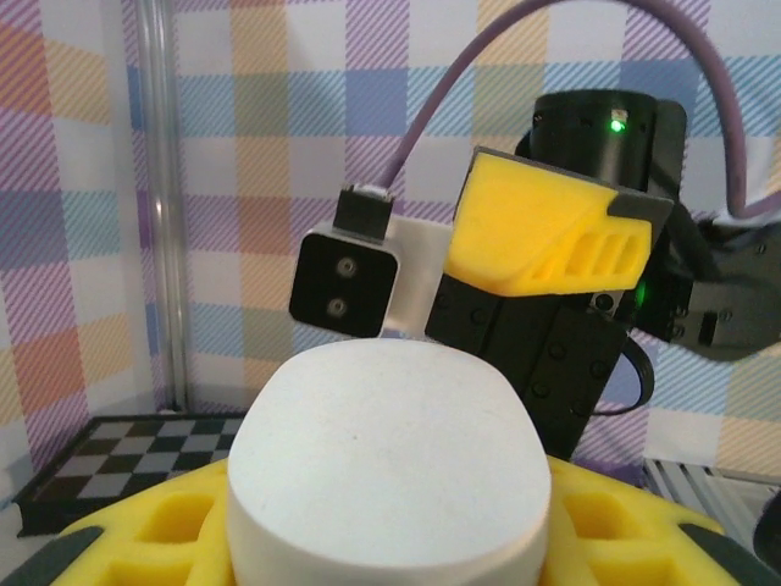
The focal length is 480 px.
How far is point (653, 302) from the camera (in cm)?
23.8
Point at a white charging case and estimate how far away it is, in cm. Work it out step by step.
Location: (388, 464)
Endpoints: (228, 462), (547, 462)
Size in pixels = 547 - 228 = 319 px
Actual size ~ 4.3 cm
Depth = focal length * actual size / size in pixels = 480 * 4.3 / 319 = 6.5 cm
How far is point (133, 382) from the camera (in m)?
0.740
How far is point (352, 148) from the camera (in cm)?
68.1
